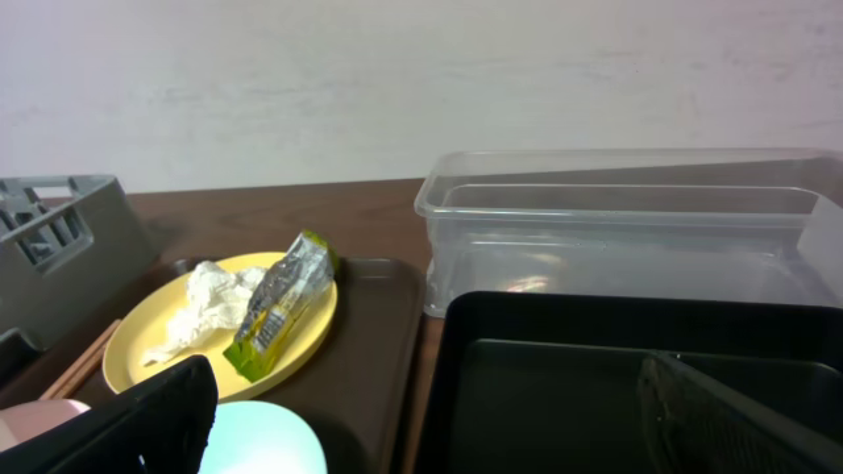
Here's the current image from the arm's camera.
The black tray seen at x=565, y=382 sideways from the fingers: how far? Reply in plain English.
Roughly 10.0 cm right for the black tray seen at x=565, y=382.
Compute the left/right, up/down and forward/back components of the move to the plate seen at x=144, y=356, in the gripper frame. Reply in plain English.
In gripper coordinates, the offset from the fingertips to the plate seen at x=144, y=356 is 21.9 cm left, 15.7 cm down and 19.4 cm forward.
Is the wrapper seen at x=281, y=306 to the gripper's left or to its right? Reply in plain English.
Left!
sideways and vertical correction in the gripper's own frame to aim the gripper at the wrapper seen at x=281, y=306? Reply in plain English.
To line the gripper up with the wrapper seen at x=281, y=306 in its own frame, it should move 10.6 cm left and 11.4 cm down.
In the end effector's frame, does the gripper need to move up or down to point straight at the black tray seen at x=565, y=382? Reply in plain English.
To aim directly at the black tray seen at x=565, y=382, the end effector must shift, in its own frame, down.
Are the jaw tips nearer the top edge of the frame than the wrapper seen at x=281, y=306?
No.
